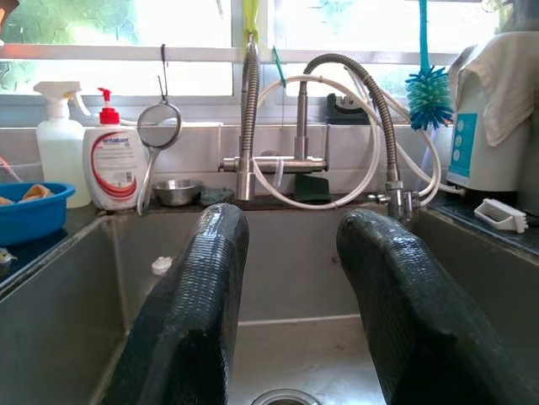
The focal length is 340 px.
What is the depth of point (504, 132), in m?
0.491
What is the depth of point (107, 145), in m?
0.521
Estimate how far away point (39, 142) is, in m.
0.531
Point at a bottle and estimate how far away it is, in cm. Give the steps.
Location: (61, 135)
Edge pixels: (39, 146), (82, 142)
Size in pixels = sqrt((82 - 39)^2 + (146 - 142)^2) = 43 px
True size ≈ 6.6 cm
Depth = focal length * true size / size in pixels = 340 * 6.6 / 43 = 52.2 cm
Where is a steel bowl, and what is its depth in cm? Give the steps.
Location: (173, 193)
Edge pixels: (154, 193), (200, 193)
Size in pixels = 200 - 154 = 46 px
True size ≈ 7.2 cm
Depth = focal length * true size / size in pixels = 340 * 7.2 / 46 = 53.2 cm
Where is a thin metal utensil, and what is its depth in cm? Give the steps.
Location: (160, 121)
Edge pixels: (138, 125), (177, 138)
Size in pixels = sqrt((177 - 138)^2 + (138 - 125)^2) = 41 px
True size ≈ 6.9 cm
Depth = focal length * true size / size in pixels = 340 * 6.9 / 41 = 57.2 cm
